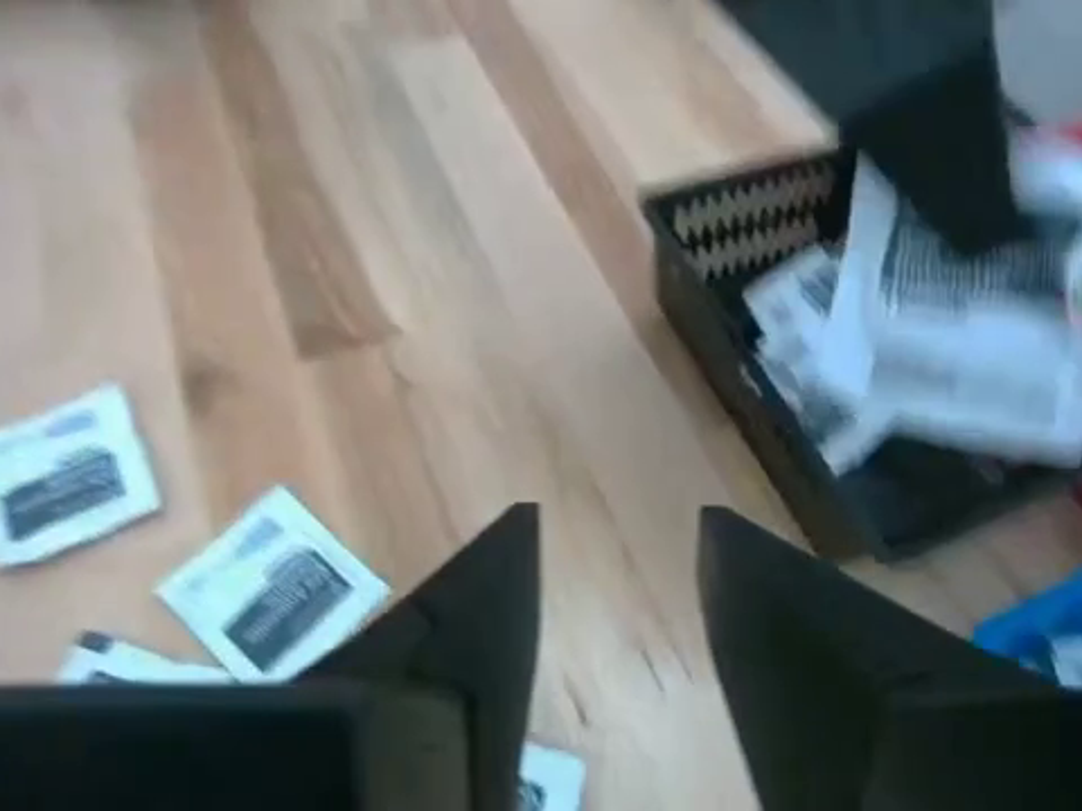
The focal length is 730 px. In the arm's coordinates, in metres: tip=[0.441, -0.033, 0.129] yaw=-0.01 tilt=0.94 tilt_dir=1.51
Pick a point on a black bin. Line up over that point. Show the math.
Black bin: at (738, 221)
Where the gripper would land: (556, 715)
Error right in the image ~ 0.069 m
Error up in the image ~ 0.180 m
Image right, in the arm's axes = (cos(yaw), sin(yaw)) = (cos(-0.01), sin(-0.01)) = (1.000, -0.010)
Image up, in the arm's axes = (-sin(yaw), cos(yaw)) = (0.010, 1.000)
Move = error right * image right + error up * image up = 0.069 * (1.000, -0.010) + 0.180 * (0.010, 1.000) = (0.071, 0.179) m
New position = tip + move = (0.441, -0.033) + (0.071, 0.179) = (0.512, 0.146) m
Distance to move = sqrt(0.071**2 + 0.179**2) = 0.193 m
Already lined up (within 0.02 m)? 0.193 >= 0.02, so no
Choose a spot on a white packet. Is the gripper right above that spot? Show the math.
White packet: at (271, 595)
Where the gripper would land: (556, 715)
Error right in the image ~ -0.092 m
Error up in the image ~ 0.033 m
Image right, in the arm's axes = (cos(yaw), sin(yaw)) = (cos(-0.01), sin(-0.01)) = (1.000, -0.010)
Image up, in the arm's axes = (-sin(yaw), cos(yaw)) = (0.010, 1.000)
Move = error right * image right + error up * image up = -0.092 * (1.000, -0.010) + 0.033 * (0.010, 1.000) = (-0.092, 0.034) m
New position = tip + move = (0.441, -0.033) + (-0.092, 0.034) = (0.349, 0.001) m
Distance to move = sqrt((-0.092)**2 + 0.034**2) = 0.098 m
Lined up (within 0.02 m)? 0.098 >= 0.02, so no
